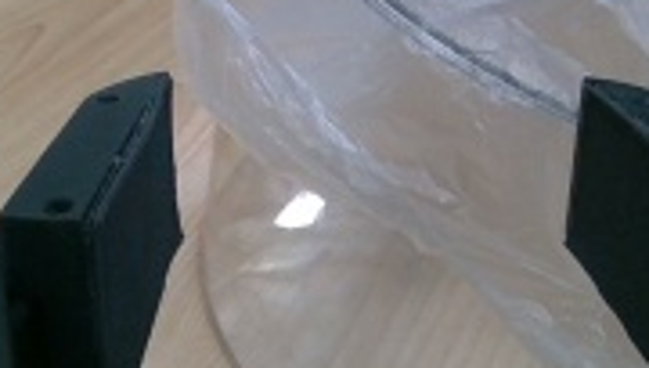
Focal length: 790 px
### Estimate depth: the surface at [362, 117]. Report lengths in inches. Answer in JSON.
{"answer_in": 4.6}

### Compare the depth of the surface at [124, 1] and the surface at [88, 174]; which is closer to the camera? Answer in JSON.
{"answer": "surface at [88, 174]"}

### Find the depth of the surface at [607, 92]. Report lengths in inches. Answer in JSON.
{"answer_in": 3.6}

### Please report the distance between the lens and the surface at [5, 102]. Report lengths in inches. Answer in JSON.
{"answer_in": 11.0}

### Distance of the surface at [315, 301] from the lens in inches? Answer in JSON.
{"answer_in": 10.3}

